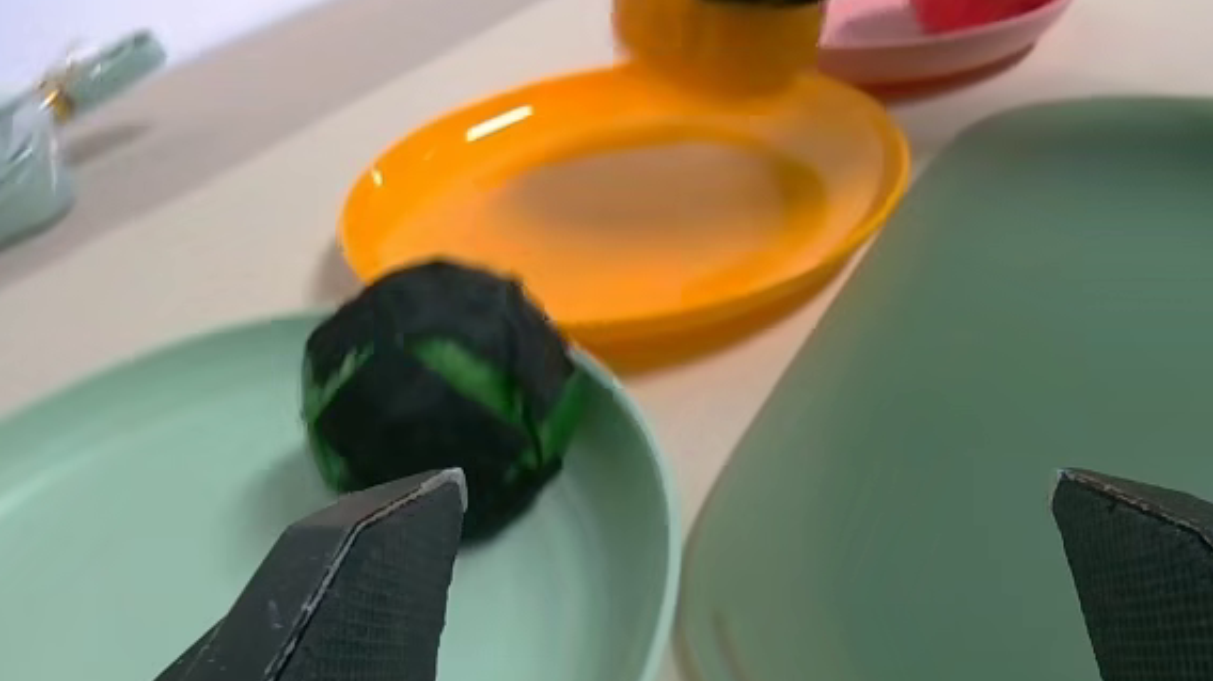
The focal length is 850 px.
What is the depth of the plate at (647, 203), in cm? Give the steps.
Actual size: about 18.6 cm
Opposite edges: (351, 263), (906, 152)
Apparent size = sqrt((906 - 351)^2 + (263 - 152)^2) = 566 px
Depth = focal length * actual size / apparent size = 850 * 18.6 / 566 = 27.9 cm
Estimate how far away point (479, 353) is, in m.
0.17
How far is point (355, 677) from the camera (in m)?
0.07
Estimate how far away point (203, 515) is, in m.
0.21
